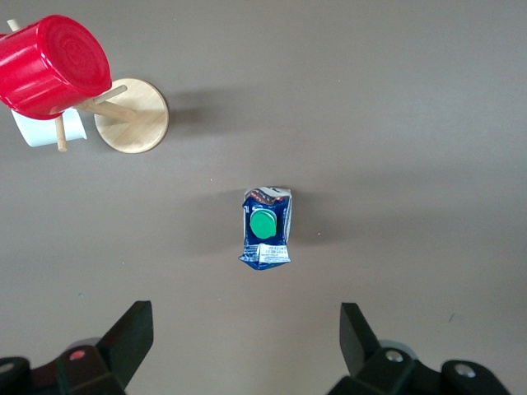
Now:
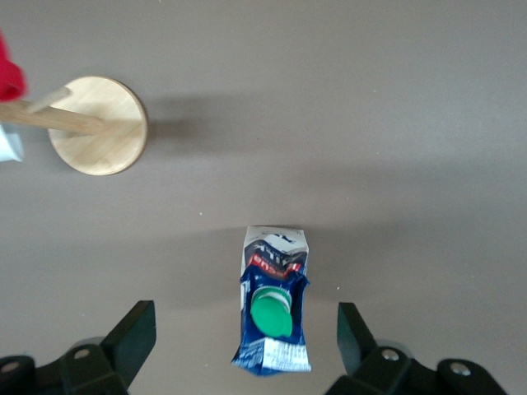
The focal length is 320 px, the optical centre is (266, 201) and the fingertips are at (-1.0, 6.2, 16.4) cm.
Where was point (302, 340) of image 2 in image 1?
[284, 242]
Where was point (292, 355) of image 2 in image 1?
[278, 252]
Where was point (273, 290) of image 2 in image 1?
[264, 210]
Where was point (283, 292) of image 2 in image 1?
[271, 212]
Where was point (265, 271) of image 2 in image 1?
[259, 201]
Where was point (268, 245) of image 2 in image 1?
[262, 191]
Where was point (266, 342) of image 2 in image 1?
[261, 247]
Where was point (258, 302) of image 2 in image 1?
[254, 217]
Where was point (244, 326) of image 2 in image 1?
[246, 236]
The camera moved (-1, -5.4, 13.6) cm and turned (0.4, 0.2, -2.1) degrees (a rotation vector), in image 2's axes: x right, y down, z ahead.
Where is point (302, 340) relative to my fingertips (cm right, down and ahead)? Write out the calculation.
Match in image 1: (284, 242)
Lens distortion: small
Without the rotation = (284, 242) rotated by (-0.4, -0.2, 2.1) degrees = (281, 245)
Disparity in y = 245 - 340 = -95 px
Pixels from centre = 245 - 201 = 44 px
Depth = (focal length · move down - pixels from centre · move ahead) / disparity = (320 · (-5.4) - 44 · 13.6) / (-95) = (-1728 - 598.4) / (-95) = -2326.4 / (-95) = 24.5 cm
Right of the camera = (x - centre x) · depth / focal length = (302 - 266) · 24.5 / 320 = 2.8 cm
Down from the camera = (y - centre y) · depth / focal length = (340 - 201) · 24.5 / 320 = 10.6 cm
Offset = (right, down, depth) - fingertips = (2.8, 10.6, 24.5) - (-1.0, 6.2, 16.4) = (3.8, 4.4, 8.1) cm
Between the fingers? no
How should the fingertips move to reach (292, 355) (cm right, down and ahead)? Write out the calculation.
Match in image 1: (278, 252)
Lens distortion: small
Without the rotation = (278, 252) rotated by (-0.4, -0.2, 2.1) degrees = (275, 255)
Disparity in y = 255 - 355 = -100 px
Pixels from centre = 255 - 201 = 54 px
Depth = (focal length · move down - pixels from centre · move ahead) / disparity = (320 · (-5.4) - 54 · 13.6) / (-100) = (-1728 - 734.4) / (-100) = -2462.4 / (-100) = 24.6 cm
Right of the camera = (x - centre x) · depth / focal length = (292 - 266) · 24.6 / 320 = 2.0 cm
Down from the camera = (y - centre y) · depth / focal length = (355 - 201) · 24.6 / 320 = 11.8 cm
Offset = (right, down, depth) - fingertips = (2.0, 11.8, 24.6) - (-1.0, 6.2, 16.4) = (3.0, 5.6, 8.2) cm
Between the fingers? no
